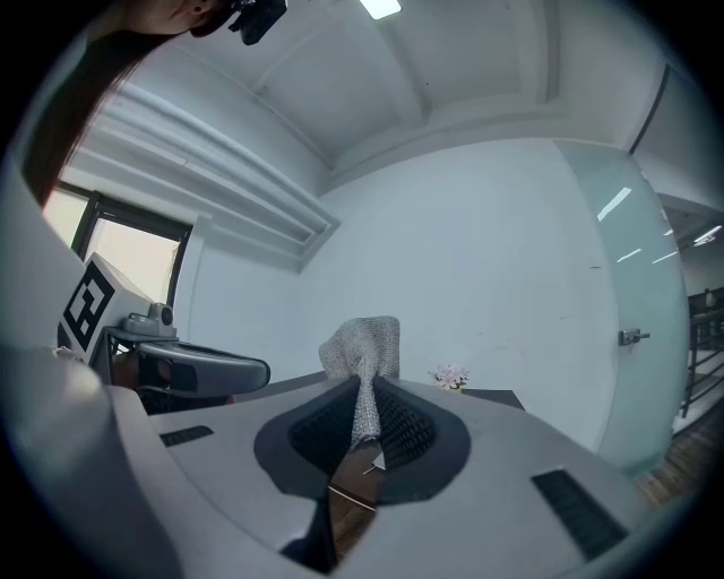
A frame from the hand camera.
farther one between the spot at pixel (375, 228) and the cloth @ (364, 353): The spot at pixel (375, 228).
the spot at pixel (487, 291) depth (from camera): 0.902 m.
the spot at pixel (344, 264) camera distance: 1.515 m.
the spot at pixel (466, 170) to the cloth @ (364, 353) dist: 1.626 m.
